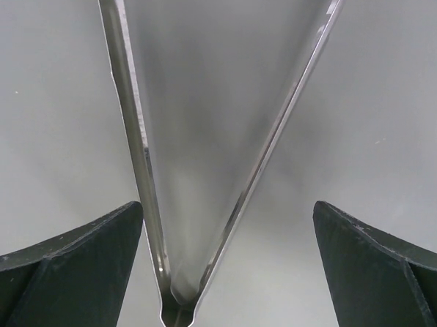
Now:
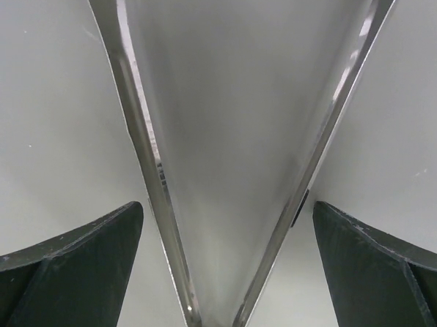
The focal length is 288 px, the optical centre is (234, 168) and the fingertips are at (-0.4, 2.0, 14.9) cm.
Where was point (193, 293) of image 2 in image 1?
[165, 254]
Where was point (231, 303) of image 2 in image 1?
[199, 262]
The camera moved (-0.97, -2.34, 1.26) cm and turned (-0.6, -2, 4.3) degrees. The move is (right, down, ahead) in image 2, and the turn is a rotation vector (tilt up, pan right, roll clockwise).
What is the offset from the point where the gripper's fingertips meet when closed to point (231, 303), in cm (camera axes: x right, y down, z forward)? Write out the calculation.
Match in image 1: (199, 262)
Lens distortion: small
Without the rotation = (199, 262) rotated by (0.6, 2, -4.3) degrees = (216, 260)
Parallax in y = 260 - 303 = -43 px
Pixels from centre = 260 - 168 = 92 px
Depth = (focal length * move down - pixels from centre * move ahead) / parallax = (288 * (-2.34) - 92 * 1.26) / (-43) = (-673.92 - 115.92) / (-43) = -789.84 / (-43) = 18.4 cm
Right of the camera = (x - centre x) * depth / focal length = (231 - 234) * 18.4 / 288 = -0.2 cm
Down from the camera = (y - centre y) * depth / focal length = (303 - 168) * 18.4 / 288 = 8.6 cm
From the fingertips = (right, down, depth) - fingertips = (-0.2, 8.6, 18.4) - (-0.4, 2.0, 14.9) = (0.2, 6.6, 3.5) cm
Between the fingers? no
